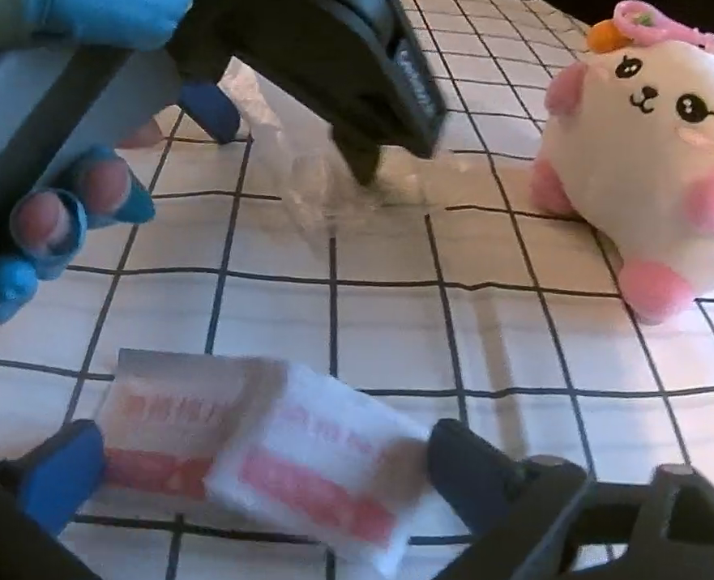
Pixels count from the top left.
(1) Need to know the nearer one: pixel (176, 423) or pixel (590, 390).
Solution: pixel (176, 423)
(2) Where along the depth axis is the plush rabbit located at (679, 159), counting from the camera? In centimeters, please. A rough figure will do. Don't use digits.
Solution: eighteen centimetres
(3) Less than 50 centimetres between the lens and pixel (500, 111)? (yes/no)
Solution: yes
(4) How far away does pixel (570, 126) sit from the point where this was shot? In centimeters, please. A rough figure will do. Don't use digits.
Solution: twenty-two centimetres
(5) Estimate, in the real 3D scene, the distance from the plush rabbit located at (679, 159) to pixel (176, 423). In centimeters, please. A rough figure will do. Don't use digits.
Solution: eighteen centimetres
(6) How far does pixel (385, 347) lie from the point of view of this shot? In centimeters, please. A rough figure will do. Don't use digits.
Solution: nineteen centimetres
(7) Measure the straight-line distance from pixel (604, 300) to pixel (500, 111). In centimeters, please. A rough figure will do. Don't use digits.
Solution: fifteen centimetres
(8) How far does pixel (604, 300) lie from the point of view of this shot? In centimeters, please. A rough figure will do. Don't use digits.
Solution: twenty-two centimetres
